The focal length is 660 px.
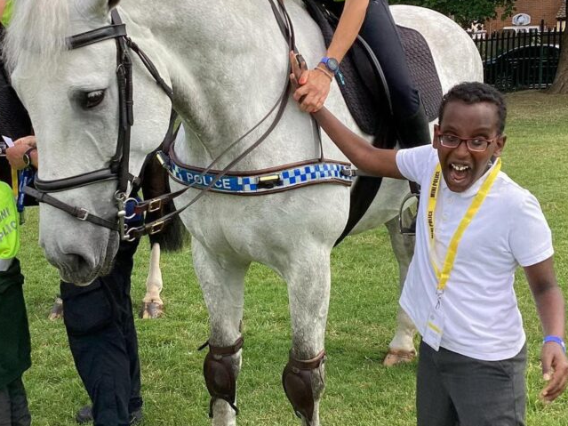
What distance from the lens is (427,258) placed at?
234 centimetres

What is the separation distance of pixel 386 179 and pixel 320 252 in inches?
32.5

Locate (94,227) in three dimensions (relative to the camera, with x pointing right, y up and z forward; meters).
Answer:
(-0.65, -0.05, 2.28)

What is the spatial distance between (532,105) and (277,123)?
16.8 m

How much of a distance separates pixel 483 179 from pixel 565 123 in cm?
1454

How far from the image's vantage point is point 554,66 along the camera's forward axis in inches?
842

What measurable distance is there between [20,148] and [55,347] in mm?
2282

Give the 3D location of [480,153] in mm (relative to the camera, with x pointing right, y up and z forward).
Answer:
(622, 190, 2105)

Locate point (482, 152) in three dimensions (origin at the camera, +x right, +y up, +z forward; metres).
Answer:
(0.63, 0.19, 2.11)

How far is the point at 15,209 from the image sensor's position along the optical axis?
3206 millimetres

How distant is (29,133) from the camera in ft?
14.0

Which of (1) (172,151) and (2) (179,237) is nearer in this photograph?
(1) (172,151)

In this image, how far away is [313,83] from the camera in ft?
8.75

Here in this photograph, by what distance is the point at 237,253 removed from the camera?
2913 mm

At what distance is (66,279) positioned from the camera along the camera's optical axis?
2348mm

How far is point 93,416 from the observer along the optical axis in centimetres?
353

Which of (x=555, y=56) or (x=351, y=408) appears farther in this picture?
(x=555, y=56)

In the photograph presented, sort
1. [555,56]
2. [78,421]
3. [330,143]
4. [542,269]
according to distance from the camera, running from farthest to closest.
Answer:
[555,56] > [78,421] > [330,143] > [542,269]

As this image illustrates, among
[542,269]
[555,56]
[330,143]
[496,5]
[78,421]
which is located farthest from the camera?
[555,56]

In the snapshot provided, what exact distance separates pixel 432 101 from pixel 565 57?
17.4 meters

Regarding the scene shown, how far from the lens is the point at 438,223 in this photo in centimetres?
227

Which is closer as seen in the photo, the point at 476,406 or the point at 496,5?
the point at 476,406

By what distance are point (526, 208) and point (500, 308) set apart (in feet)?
1.13
